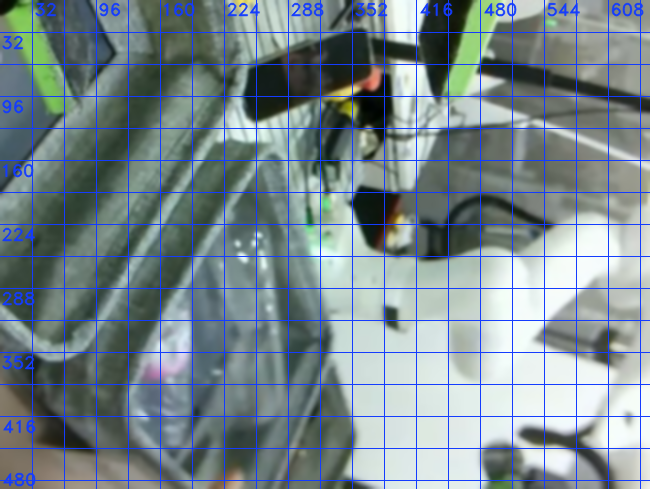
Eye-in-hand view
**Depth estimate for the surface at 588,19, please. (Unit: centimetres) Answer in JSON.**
{"value_cm": 300.7}

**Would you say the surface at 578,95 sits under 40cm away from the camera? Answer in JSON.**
{"value": false}

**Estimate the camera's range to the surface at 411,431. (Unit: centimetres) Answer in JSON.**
{"value_cm": 154.0}

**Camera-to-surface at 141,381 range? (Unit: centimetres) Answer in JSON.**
{"value_cm": 47.8}

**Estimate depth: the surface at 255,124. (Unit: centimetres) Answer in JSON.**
{"value_cm": 83.0}

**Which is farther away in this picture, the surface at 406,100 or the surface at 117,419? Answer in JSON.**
{"value": "surface at 406,100"}

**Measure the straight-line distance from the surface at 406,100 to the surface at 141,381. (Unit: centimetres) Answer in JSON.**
{"value_cm": 83.5}

